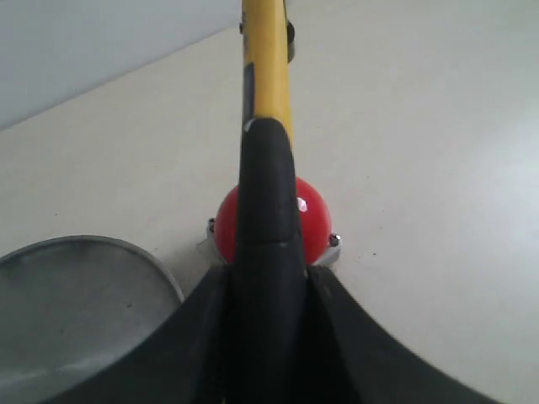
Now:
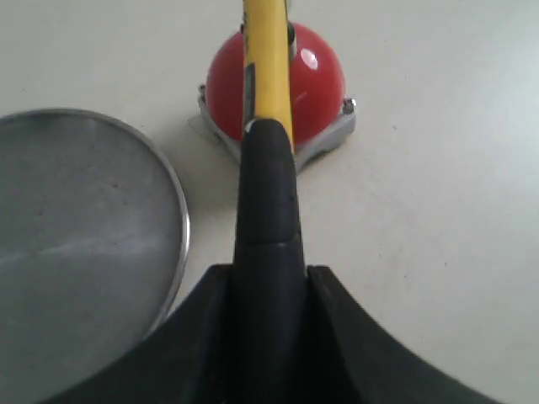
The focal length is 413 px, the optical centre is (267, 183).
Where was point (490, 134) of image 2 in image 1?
[457, 263]
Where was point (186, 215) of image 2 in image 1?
hidden
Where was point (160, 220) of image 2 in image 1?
hidden
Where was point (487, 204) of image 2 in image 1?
[456, 330]
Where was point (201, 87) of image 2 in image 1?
[210, 220]
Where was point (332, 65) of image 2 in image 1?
[320, 207]
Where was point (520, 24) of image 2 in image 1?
[480, 163]
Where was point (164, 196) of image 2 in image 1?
hidden
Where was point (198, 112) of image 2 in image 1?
[206, 237]
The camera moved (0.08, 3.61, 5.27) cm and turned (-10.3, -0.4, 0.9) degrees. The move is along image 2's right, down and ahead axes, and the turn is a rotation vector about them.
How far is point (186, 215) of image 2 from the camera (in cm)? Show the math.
Same point in image 1: hidden, so can't triangulate
Depth by eye ≈ 26.8 cm
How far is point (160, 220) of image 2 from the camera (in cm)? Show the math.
Same point in image 1: hidden, so can't triangulate
Depth by eye ≈ 27.2 cm
